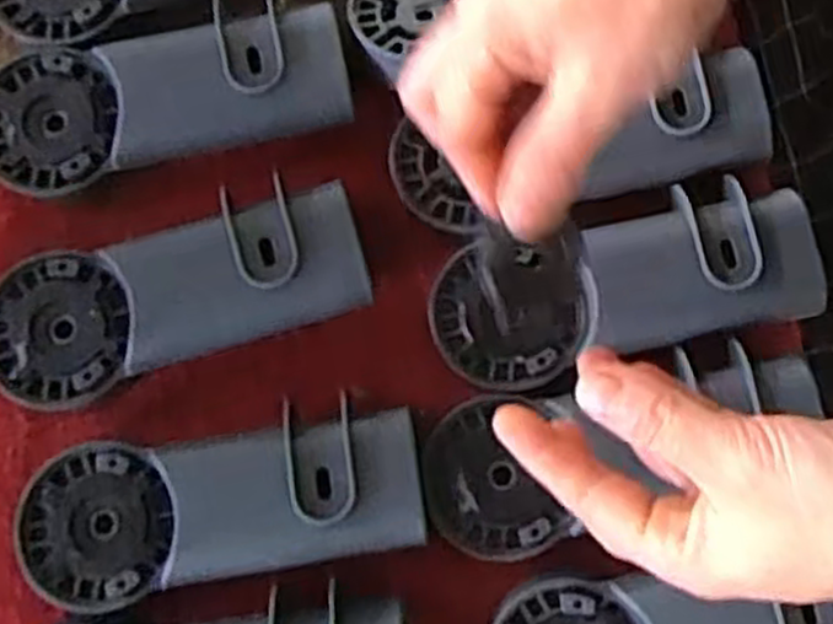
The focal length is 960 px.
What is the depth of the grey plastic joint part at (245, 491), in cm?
39.1
